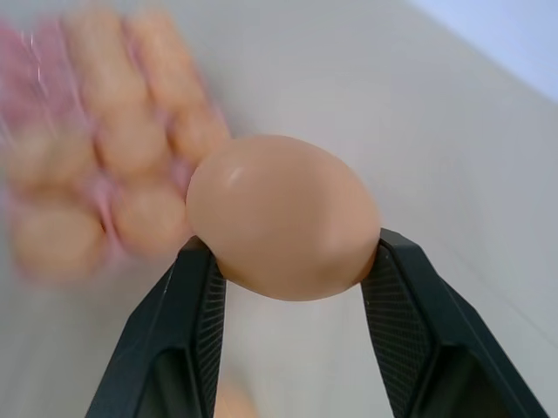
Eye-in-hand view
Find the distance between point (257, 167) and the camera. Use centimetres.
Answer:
8.0 cm
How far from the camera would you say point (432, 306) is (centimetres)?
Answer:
6.3 cm
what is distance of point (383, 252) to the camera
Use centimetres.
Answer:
7.8 cm
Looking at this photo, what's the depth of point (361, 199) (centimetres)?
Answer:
8.2 cm
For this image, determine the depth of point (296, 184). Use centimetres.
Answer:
7.7 cm
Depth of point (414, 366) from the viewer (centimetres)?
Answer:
6.4 cm
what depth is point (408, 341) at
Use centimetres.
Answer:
6.6 cm
